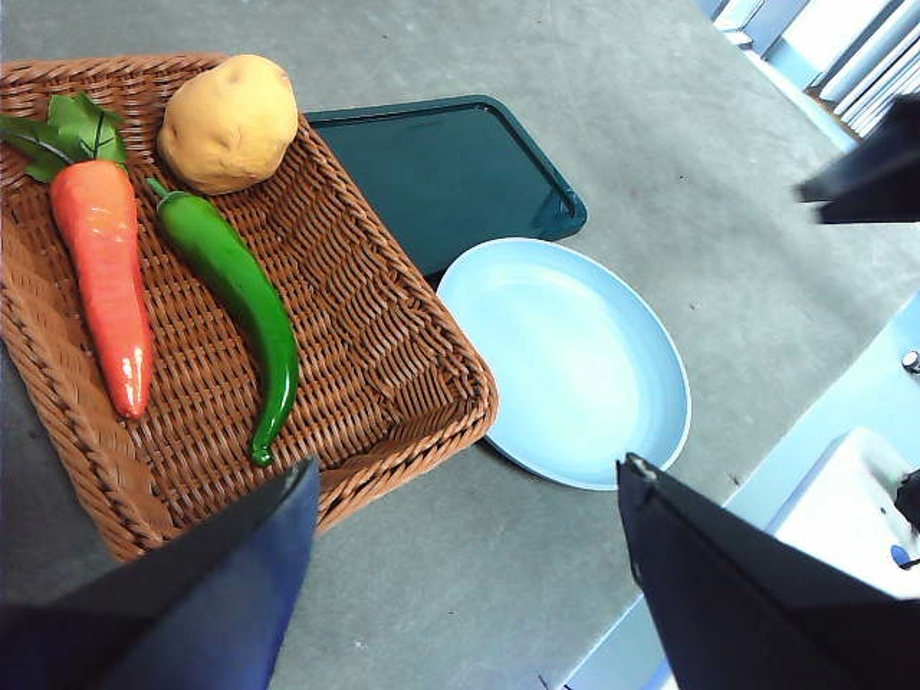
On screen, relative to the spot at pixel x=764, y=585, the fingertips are higher.
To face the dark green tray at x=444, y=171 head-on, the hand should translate 2 centimetres to the left and 2 centimetres up.
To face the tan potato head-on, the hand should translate 13 centimetres to the left and 6 centimetres up.
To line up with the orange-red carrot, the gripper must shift left.
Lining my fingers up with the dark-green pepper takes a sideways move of 13 centimetres to the left.
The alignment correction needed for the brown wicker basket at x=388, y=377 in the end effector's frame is 5 centimetres to the left and 8 centimetres down.
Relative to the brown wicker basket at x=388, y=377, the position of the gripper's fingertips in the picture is lower.
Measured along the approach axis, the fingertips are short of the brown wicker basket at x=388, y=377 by 24 centimetres.
